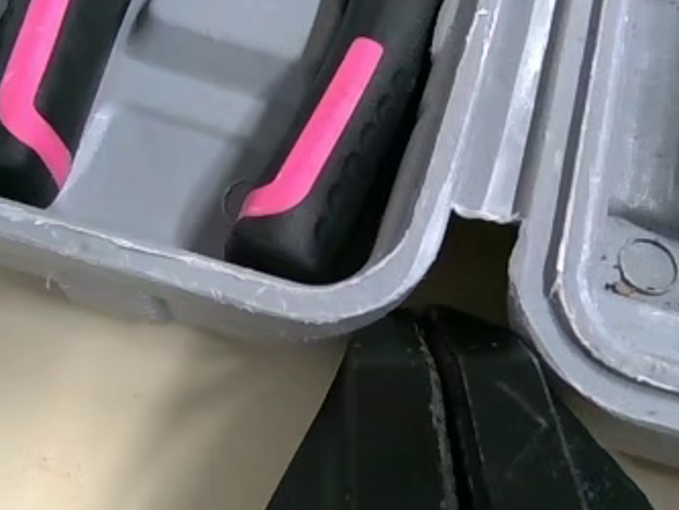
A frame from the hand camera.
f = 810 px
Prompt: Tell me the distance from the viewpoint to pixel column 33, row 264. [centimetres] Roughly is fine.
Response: 9 centimetres

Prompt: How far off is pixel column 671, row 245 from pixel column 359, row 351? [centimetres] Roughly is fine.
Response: 5 centimetres

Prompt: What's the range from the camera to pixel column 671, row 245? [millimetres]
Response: 103 millimetres

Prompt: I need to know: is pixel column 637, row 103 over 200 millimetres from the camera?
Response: no

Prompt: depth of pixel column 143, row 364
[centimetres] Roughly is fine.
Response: 10 centimetres

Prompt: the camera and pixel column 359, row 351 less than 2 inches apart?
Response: no

